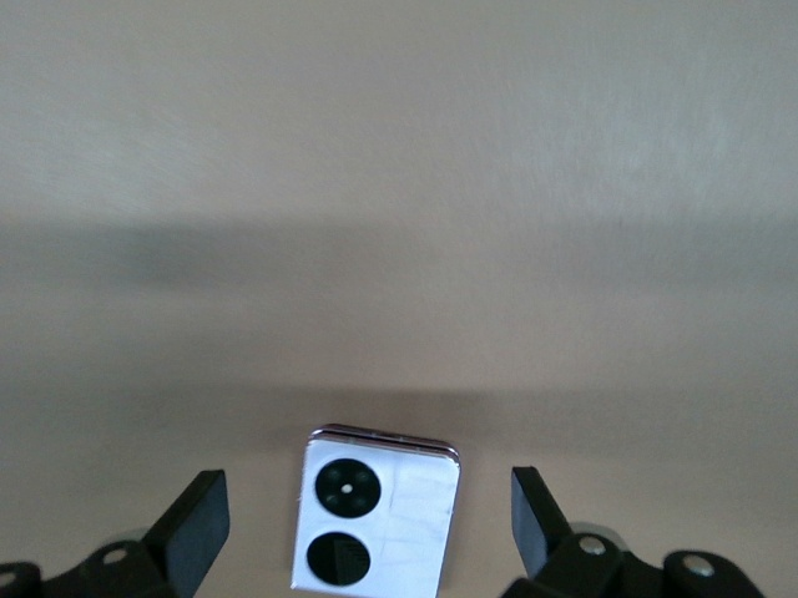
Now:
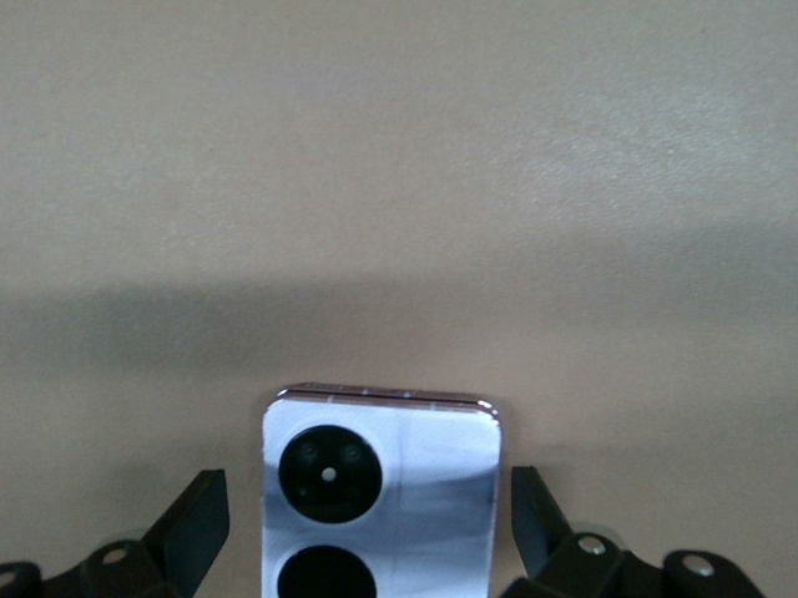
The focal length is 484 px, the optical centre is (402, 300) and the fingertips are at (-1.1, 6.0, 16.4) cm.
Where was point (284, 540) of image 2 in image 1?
[314, 525]
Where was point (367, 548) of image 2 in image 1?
[367, 535]
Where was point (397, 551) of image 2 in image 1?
[386, 538]
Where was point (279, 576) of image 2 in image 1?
[308, 548]
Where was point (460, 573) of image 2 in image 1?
[425, 555]
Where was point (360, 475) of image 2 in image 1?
[367, 490]
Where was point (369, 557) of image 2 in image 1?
[368, 541]
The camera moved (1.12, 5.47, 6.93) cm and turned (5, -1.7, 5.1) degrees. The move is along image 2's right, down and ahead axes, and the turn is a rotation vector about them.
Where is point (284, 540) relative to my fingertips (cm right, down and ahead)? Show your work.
In image 1: (314, 525)
Lens distortion: small
Without the rotation = (314, 525) rotated by (-5, 1.7, -5.1) degrees = (348, 584)
Disparity in x = 348 - 284 = 64 px
Pixels from centre = 348 - 402 = -54 px
Depth = (focal length · move right - pixels from centre · move ahead) / disparity = (484 · 1.12 - (-54) · 6.93) / 64 = (542.08 - (-374.22)) / 64 = 916.3 / 64 = 14.3 cm
Right of the camera = (x - centre x) · depth / focal length = (284 - 402) · 14.3 / 484 = -3.5 cm
Down from the camera = (y - centre y) · depth / focal length = (540 - 300) · 14.3 / 484 = 7.1 cm
From the fingertips = (right, down, depth) - fingertips = (-3.5, 7.1, 14.3) - (-1.1, 6.0, 16.4) = (-2.4, 1.1, -2.1) cm
Would closing now pinch that exact spot? maybe
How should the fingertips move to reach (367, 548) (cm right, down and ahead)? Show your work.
In image 1: (367, 535)
Lens distortion: small
Without the rotation = (367, 535) rotated by (-5, 1.7, -5.1) degrees = (404, 591)
Disparity in y = 591 - 548 = 43 px
Pixels from centre = 591 - 300 = 291 px
Depth = (focal length · move down - pixels from centre · move ahead) / disparity = (484 · 5.47 - 291 · 6.93) / 43 = (2647.48 - 2016.63) / 43 = 630.85 / 43 = 14.7 cm
Right of the camera = (x - centre x) · depth / focal length = (367 - 402) · 14.7 / 484 = -1.1 cm
Down from the camera = (y - centre y) · depth / focal length = (548 - 300) · 14.7 / 484 = 7.5 cm
From the fingertips = (right, down, depth) - fingertips = (-1.1, 7.5, 14.7) - (-1.1, 6.0, 16.4) = (0.0, 1.5, -1.7) cm
Would closing now pinch that exact spot? maybe
